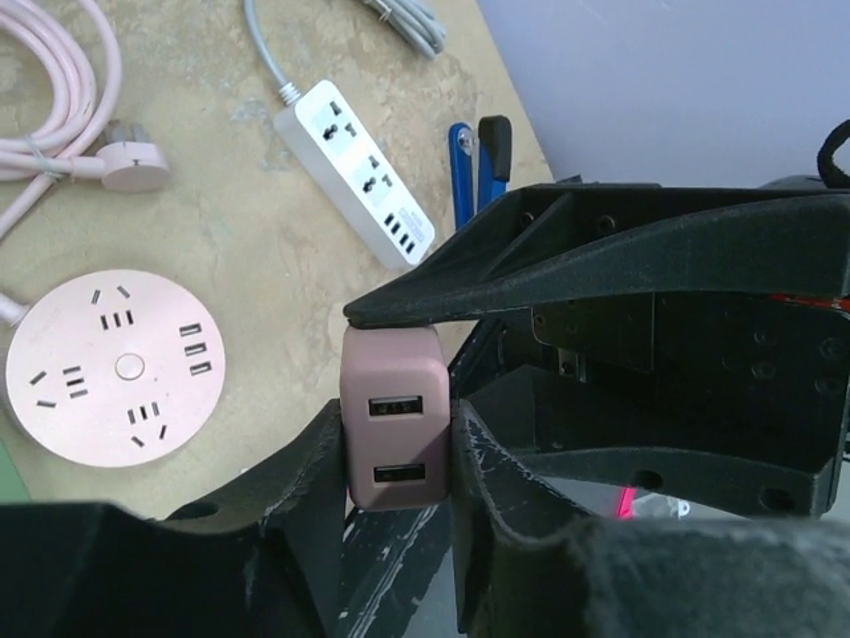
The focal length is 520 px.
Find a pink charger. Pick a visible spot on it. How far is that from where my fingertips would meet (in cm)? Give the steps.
Where the fingertips would meet: pixel (403, 410), depth ≈ 14.8 cm
Pink charger: pixel (393, 378), depth ≈ 11.8 cm
Forward = object depth - fingertip depth = 11.8 - 14.8 = -3.0 cm
Right of the fingertips ≈ 0.0 cm
Down from the fingertips ≈ -1.2 cm
Distance = sqrt(forward^2 + right^2 + down^2) = sqrt((-3.0)^2 + 0.0^2 + (-1.2)^2) = 3.2 cm
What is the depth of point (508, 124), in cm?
50.5
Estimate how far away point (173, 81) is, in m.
0.335
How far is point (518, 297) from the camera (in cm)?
13.5
